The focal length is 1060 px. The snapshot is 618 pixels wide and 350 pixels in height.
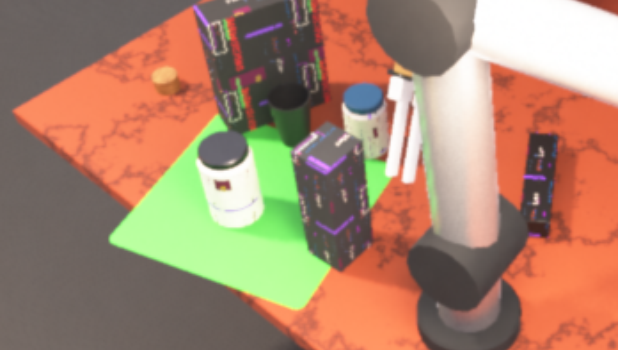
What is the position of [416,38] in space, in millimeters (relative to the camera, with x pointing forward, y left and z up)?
(1058, -107, 135)

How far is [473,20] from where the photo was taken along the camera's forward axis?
40.87 inches

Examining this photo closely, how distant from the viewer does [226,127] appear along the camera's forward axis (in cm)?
177.2

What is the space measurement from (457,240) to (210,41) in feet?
1.81

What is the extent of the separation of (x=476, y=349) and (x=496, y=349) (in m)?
0.03

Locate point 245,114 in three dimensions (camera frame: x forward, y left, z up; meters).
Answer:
(1.739, 0.098, 0.095)

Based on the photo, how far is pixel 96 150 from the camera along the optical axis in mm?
1774

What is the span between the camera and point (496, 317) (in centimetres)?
139.2

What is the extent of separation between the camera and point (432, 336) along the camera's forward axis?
1.39 m

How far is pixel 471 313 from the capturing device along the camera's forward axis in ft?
4.45

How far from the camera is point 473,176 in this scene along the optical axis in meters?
1.20

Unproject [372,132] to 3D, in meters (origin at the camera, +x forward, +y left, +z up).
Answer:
(1.643, -0.097, 0.066)

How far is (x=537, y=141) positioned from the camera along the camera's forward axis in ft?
5.33

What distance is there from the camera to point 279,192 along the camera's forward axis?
1.66 meters
